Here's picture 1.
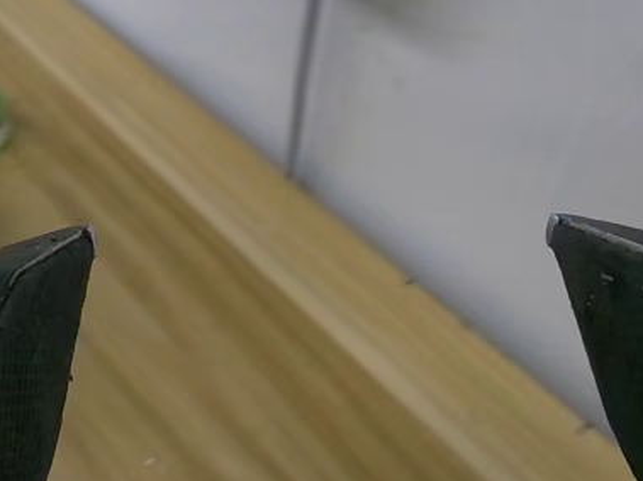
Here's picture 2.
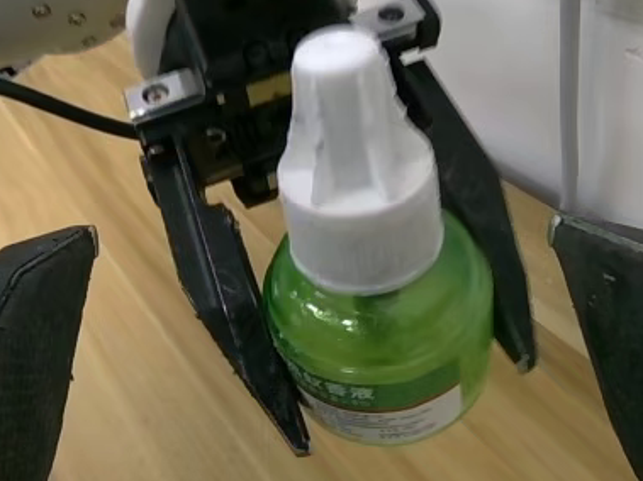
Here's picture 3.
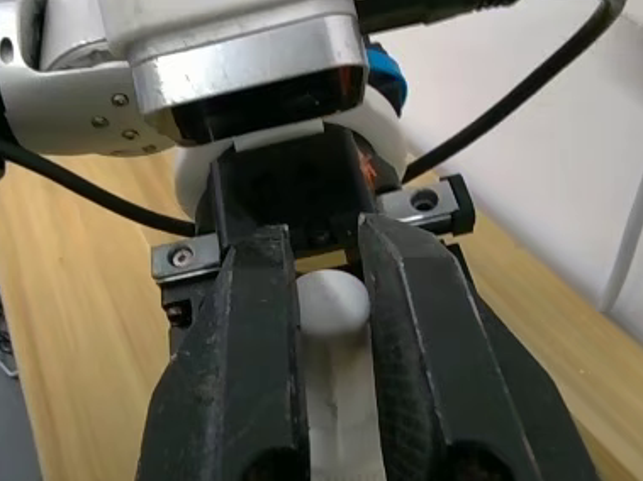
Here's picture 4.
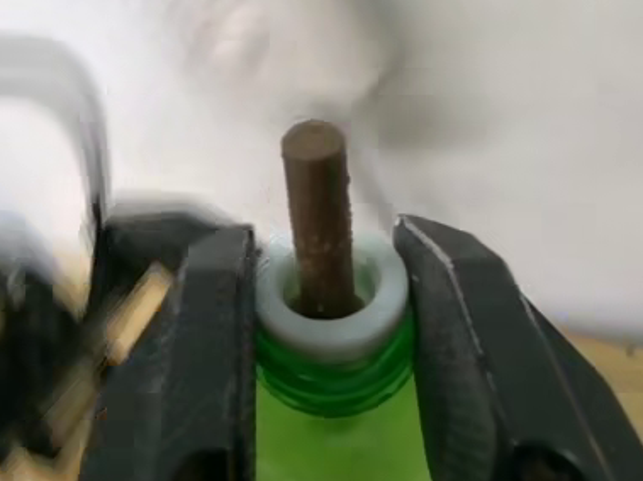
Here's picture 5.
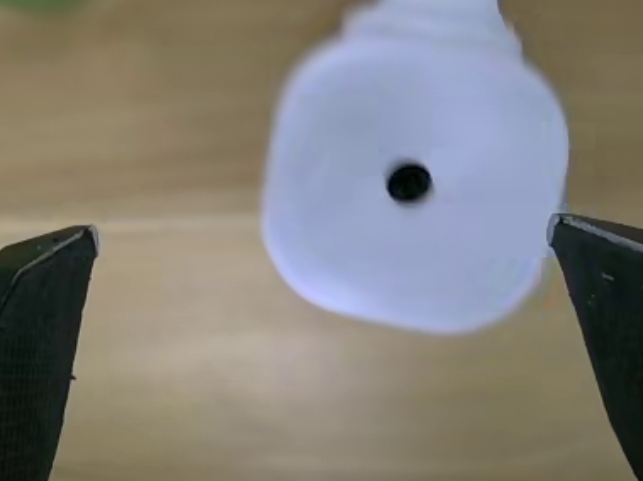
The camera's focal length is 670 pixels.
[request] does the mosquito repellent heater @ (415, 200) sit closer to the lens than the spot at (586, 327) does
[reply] nope
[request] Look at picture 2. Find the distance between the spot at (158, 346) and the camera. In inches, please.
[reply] roughly 14.0 inches
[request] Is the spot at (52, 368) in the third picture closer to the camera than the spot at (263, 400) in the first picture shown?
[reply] nope
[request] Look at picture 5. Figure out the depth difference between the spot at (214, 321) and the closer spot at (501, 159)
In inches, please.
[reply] roughly 1.9 inches
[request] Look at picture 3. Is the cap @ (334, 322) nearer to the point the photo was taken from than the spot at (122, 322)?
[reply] yep
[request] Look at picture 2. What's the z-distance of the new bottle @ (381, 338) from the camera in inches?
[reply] roughly 4.4 inches
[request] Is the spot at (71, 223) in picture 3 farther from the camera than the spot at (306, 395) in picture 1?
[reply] yep
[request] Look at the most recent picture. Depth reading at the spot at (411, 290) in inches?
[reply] roughly 5.1 inches
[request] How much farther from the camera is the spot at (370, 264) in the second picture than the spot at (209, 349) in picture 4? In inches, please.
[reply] 1.4 inches
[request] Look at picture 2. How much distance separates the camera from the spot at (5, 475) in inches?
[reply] roughly 2.7 inches
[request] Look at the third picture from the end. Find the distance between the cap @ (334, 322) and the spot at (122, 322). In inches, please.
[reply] roughly 12.2 inches
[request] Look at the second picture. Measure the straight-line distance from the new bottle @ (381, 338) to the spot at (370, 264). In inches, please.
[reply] roughly 0.6 inches
